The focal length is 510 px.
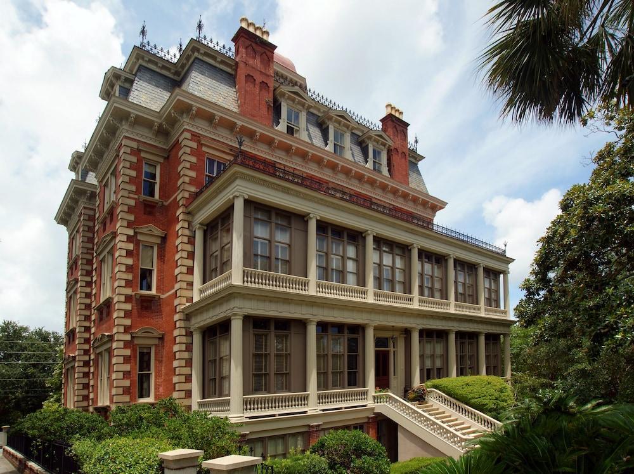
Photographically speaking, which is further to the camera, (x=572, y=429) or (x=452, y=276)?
(x=452, y=276)

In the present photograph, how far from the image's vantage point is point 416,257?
2742 centimetres

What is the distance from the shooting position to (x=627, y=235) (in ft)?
44.7

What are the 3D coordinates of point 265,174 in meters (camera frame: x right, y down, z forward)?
(-2.03, -2.48, 20.23)

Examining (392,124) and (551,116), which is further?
(392,124)

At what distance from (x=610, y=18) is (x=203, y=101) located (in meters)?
17.0

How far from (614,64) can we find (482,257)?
77.8ft

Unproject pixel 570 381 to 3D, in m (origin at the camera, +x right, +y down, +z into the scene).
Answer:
(8.21, 4.68, 16.45)

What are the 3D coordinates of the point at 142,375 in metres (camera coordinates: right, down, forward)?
(-7.67, 6.10, 22.30)

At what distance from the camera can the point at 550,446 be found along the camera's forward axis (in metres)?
8.41

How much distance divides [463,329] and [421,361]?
427 cm

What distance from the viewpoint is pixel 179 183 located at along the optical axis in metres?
23.1

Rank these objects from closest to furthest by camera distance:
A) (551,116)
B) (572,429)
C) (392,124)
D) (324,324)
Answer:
(572,429), (551,116), (324,324), (392,124)

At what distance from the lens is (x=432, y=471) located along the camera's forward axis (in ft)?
27.0

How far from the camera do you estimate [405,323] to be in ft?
85.1

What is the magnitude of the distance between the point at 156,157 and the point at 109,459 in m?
16.5

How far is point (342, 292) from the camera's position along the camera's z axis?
2277 cm

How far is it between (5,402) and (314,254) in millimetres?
46009

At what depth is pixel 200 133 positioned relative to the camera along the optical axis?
23547mm

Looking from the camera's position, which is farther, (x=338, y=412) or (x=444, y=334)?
(x=444, y=334)

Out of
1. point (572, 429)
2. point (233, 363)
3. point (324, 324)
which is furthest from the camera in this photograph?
point (324, 324)

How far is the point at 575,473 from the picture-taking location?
775 cm

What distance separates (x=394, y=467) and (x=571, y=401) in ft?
26.0
